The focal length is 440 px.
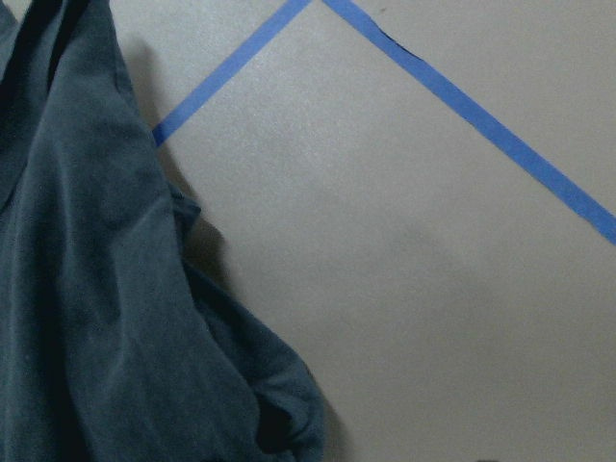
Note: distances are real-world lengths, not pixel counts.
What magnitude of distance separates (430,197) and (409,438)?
106mm

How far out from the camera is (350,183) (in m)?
0.214

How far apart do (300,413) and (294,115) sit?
5.49 inches

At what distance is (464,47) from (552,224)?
95 millimetres

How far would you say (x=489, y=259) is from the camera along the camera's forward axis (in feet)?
0.648

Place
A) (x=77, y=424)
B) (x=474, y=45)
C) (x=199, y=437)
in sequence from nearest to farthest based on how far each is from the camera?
1. (x=199, y=437)
2. (x=77, y=424)
3. (x=474, y=45)

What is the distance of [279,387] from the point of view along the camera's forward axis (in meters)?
0.178

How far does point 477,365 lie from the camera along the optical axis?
190 millimetres

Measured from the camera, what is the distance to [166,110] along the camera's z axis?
237mm

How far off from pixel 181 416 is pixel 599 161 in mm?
201

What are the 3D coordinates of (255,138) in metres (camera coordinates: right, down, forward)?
(-0.027, -0.046, 0.226)

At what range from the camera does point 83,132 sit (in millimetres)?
185

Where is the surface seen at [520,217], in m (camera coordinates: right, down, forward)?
(0.094, -0.006, 0.199)

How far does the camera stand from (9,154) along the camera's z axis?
8.65 inches

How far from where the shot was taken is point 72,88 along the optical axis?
0.625ft

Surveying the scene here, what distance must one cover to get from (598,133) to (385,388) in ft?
0.489

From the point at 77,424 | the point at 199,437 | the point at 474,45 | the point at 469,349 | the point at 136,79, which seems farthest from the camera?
the point at 136,79

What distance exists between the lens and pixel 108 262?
0.173 m

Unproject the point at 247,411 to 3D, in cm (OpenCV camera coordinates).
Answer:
(-2.0, 5.8, 14.2)

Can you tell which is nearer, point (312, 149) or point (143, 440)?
point (143, 440)

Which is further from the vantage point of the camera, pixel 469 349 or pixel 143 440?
pixel 469 349

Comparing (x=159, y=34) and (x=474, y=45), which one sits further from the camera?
(x=159, y=34)

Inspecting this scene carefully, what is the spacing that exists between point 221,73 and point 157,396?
0.164 metres
